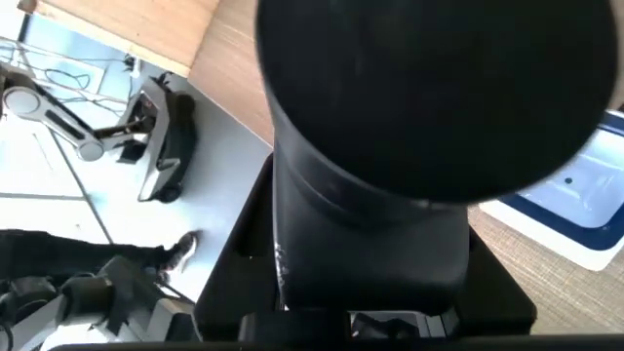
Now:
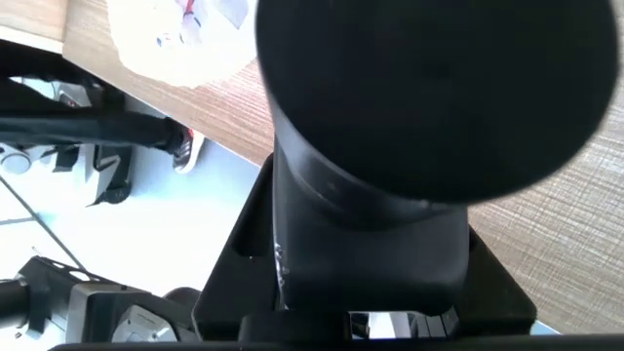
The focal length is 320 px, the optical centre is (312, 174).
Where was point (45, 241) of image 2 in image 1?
[90, 222]
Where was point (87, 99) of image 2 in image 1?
[164, 103]
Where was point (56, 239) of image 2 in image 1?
[100, 222]
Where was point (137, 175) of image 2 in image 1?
[192, 180]
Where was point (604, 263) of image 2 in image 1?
out of view
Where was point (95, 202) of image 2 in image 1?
[148, 198]
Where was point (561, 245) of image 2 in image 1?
out of view
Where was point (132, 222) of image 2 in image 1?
[176, 224]
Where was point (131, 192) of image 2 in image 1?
[181, 194]
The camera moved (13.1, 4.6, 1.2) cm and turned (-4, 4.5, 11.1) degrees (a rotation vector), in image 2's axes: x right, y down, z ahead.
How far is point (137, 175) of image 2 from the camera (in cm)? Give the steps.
In image 1: (192, 180)
Lens distortion: small
Without the rotation = (192, 180) rotated by (4, -4.5, -11.1) degrees = (164, 184)
Disparity in x = 164 − 137 = 27 px
Pixels from centre = 164 − 312 = -148 px
Depth = (focal length × move right − pixels from centre × move ahead) / disparity = (320 × 13.1 − (-148) × 1.2) / 27 = (4192 − (-177.6)) / 27 = 4369.6 / 27 = 161.8 cm
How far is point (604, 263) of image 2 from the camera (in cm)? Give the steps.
In image 1: out of view, so can't triangulate
Estimated depth ≈ 22.2 cm
